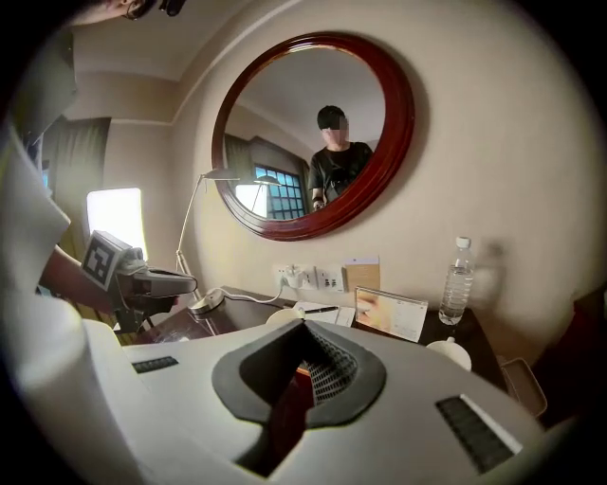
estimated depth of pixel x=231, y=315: 19.1 in
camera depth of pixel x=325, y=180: 14.3 in
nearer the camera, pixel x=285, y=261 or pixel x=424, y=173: Pixel x=424, y=173
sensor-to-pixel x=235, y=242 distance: 25.0 in
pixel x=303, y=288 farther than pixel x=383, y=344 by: 16.8 in
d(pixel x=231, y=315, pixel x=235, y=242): 13.0 in
